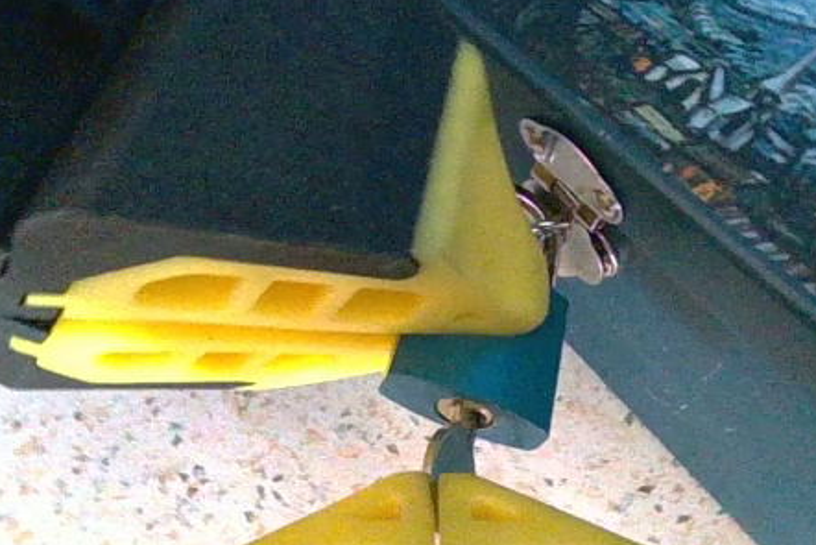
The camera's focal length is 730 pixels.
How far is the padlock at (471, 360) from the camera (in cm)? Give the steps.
Physical span ≈ 2.4 cm
Opposite edges: (395, 350), (556, 373)
Span in the image = √((556 - 395)² + (373 - 350)²) = 163 px
Distance = focal length × physical span / span in the image = 730 × 2.4 / 163 = 10.7 cm
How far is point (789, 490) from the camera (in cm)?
11.7
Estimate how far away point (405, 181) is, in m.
0.078
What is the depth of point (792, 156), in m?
0.098
